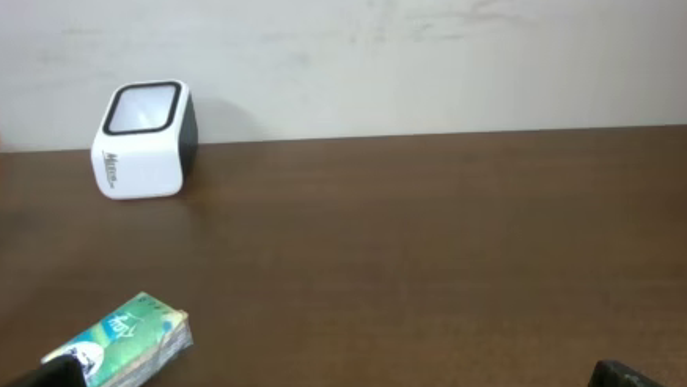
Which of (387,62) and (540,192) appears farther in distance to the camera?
(387,62)

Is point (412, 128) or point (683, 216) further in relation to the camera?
point (412, 128)

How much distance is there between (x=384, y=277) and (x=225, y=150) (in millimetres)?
321

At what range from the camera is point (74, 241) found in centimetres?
47.0

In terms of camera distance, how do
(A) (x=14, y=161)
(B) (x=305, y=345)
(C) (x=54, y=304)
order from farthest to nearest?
(A) (x=14, y=161) → (C) (x=54, y=304) → (B) (x=305, y=345)

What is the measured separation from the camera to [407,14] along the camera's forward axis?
562mm

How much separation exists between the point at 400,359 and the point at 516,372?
70 millimetres

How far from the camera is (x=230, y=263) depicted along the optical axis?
0.42m

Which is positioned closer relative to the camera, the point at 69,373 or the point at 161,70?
the point at 69,373

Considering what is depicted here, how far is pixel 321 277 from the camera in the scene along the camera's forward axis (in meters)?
0.40

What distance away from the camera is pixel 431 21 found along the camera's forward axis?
1.852 feet

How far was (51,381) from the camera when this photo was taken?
83 mm

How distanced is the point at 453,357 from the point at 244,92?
0.42 meters

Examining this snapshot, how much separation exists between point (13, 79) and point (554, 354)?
669 mm

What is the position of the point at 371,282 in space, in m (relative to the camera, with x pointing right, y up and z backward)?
(0.022, -0.068, -0.389)

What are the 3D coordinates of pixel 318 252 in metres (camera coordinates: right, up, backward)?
(-0.021, -0.050, -0.429)

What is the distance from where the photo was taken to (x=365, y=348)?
1.086 feet

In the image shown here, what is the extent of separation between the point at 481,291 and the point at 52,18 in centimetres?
56.0

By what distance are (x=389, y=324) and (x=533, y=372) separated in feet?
0.31

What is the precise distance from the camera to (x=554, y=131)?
614 millimetres

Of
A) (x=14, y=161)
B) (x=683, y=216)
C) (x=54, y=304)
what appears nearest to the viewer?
(x=54, y=304)

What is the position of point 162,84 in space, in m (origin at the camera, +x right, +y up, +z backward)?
(-0.206, 0.124, -0.576)

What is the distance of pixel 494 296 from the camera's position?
36.6cm
